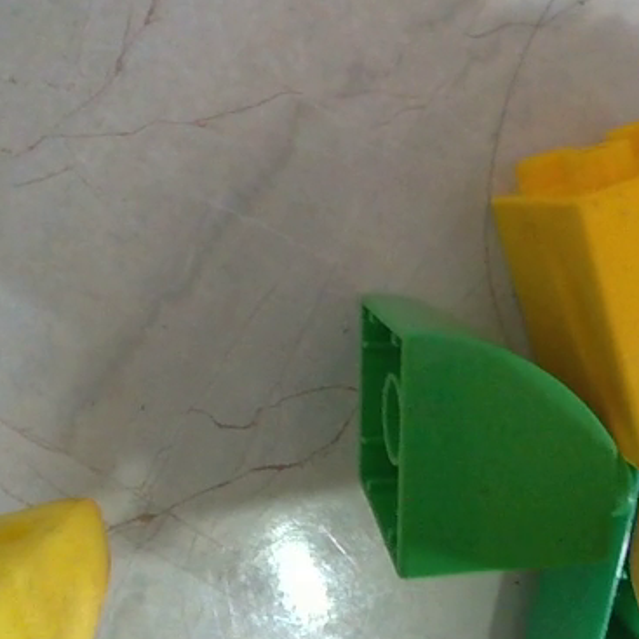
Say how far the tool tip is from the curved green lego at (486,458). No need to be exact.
approximately 2 centimetres

